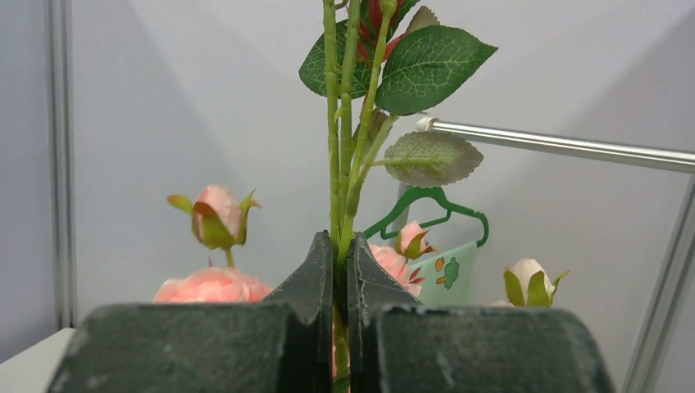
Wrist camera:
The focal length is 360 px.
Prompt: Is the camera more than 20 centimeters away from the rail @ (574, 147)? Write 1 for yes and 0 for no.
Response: 1

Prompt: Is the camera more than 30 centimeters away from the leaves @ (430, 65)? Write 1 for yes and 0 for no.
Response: 0

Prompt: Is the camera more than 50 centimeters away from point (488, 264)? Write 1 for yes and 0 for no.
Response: 1

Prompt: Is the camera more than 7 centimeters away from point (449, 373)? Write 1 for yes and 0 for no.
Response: 0

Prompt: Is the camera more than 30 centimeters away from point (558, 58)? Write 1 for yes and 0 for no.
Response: 1

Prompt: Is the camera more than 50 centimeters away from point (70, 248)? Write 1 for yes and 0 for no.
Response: 1

